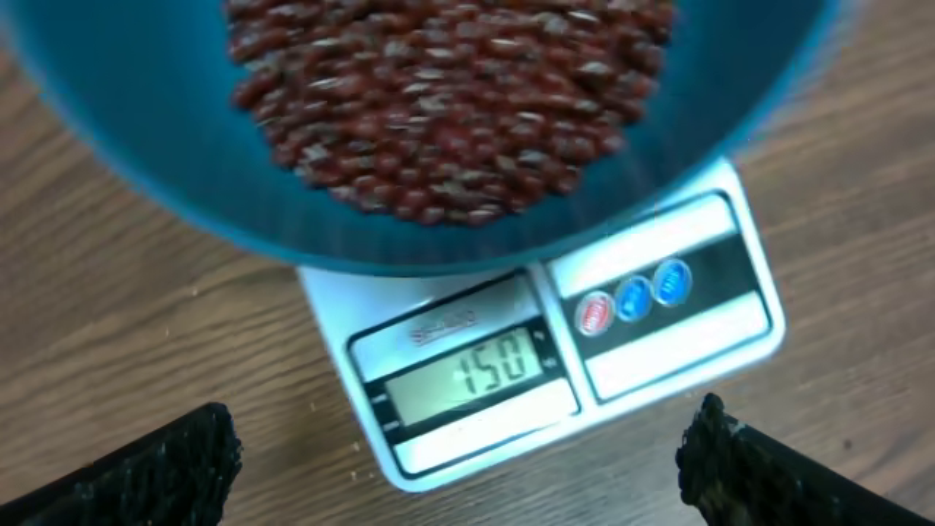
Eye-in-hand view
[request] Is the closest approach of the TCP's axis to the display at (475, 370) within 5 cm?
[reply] Yes
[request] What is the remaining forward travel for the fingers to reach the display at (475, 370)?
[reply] That'd be 0.062 m.
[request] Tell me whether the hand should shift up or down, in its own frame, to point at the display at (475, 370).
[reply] You'd move down.
